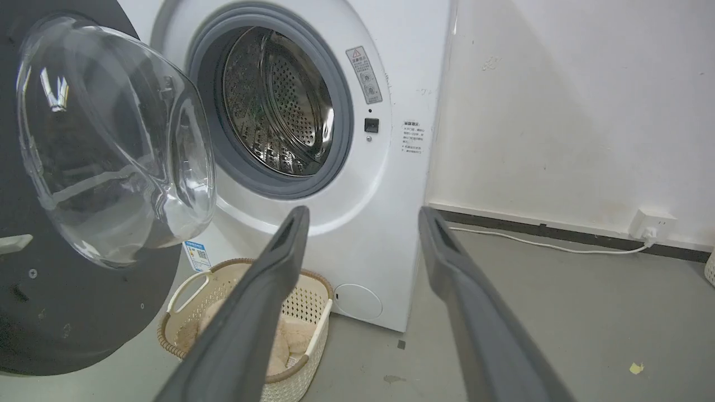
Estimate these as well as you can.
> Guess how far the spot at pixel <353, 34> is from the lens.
Maybe 0.380 meters.
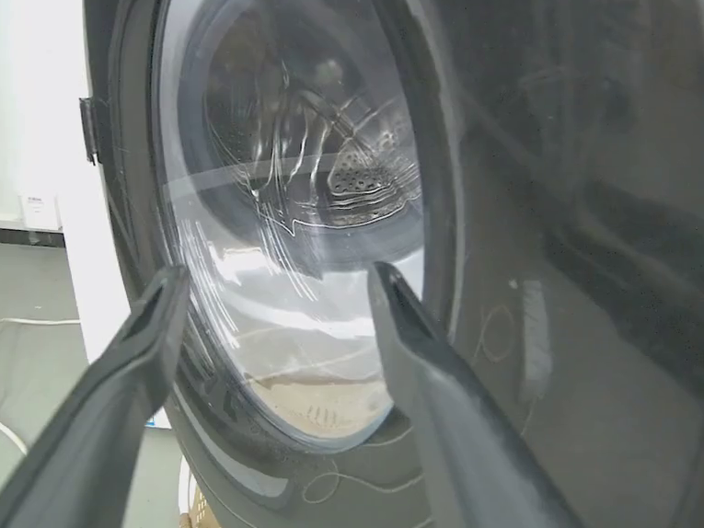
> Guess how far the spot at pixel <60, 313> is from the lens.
Maybe 0.862 meters.
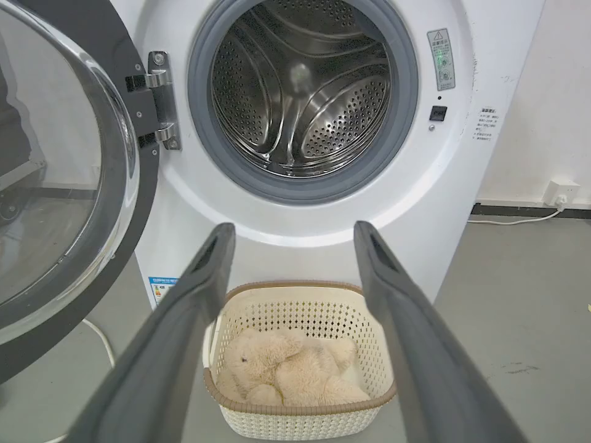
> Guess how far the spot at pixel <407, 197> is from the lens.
Maybe 0.511 meters.
